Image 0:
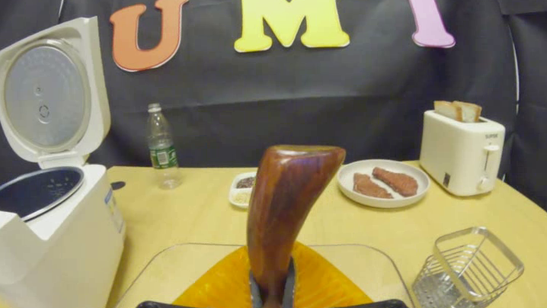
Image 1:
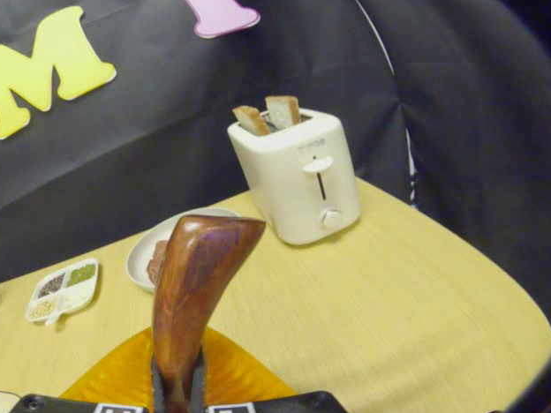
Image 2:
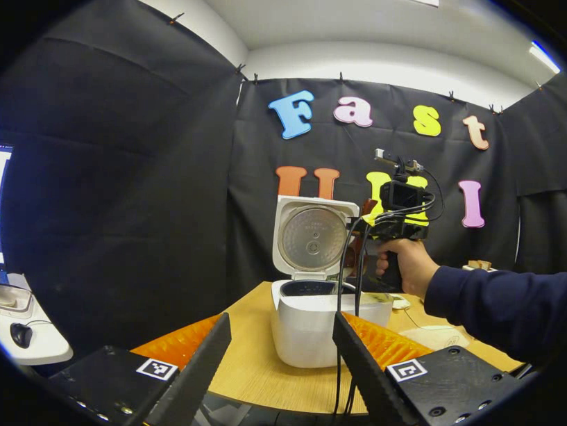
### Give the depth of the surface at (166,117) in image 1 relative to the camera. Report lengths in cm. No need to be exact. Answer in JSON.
{"estimate_cm": 58}

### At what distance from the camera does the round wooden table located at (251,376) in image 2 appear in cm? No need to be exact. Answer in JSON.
{"estimate_cm": 29}

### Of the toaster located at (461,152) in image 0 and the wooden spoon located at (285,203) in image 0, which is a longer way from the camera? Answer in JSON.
{"estimate": "toaster"}

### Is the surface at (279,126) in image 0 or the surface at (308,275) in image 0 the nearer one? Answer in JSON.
{"estimate": "surface at (308,275) in image 0"}

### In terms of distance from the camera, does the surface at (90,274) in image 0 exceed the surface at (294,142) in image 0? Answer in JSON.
{"estimate": false}

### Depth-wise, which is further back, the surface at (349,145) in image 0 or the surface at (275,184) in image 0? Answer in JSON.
{"estimate": "surface at (349,145) in image 0"}

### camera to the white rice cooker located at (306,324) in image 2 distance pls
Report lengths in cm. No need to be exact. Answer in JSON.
{"estimate_cm": 30}

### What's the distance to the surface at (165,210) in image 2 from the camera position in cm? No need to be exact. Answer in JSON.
{"estimate_cm": 77}

